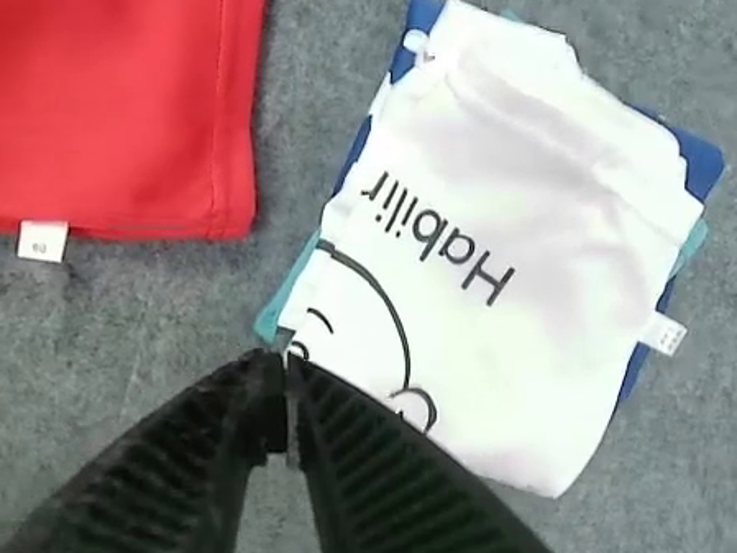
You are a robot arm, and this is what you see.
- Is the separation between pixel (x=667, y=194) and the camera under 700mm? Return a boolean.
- True
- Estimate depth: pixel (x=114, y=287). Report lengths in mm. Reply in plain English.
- 287mm or so.
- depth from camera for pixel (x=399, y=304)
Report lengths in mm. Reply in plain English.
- It's 291mm away.
